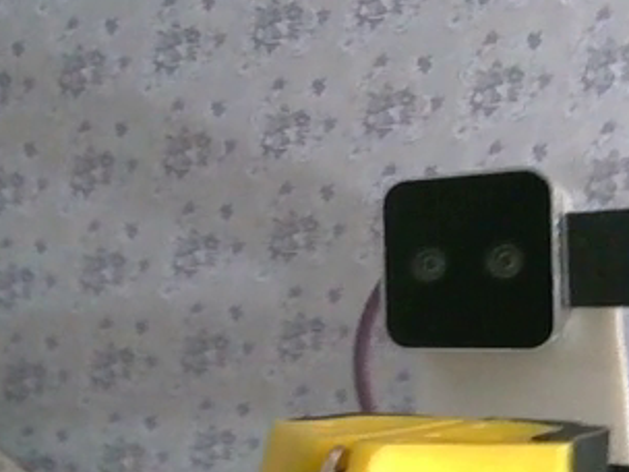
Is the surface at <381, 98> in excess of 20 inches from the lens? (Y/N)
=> Y
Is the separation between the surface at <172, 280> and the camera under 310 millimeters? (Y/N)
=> N
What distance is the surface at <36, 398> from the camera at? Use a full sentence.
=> In this image, the depth of the surface at <36, 398> is roughly 69.7 centimeters.
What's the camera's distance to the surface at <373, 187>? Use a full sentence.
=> Measured from the camera, the surface at <373, 187> is 64.2 centimeters away.
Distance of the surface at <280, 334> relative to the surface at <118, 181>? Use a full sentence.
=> The distance from the surface at <118, 181> to the surface at <280, 334> is 18.6 centimeters.
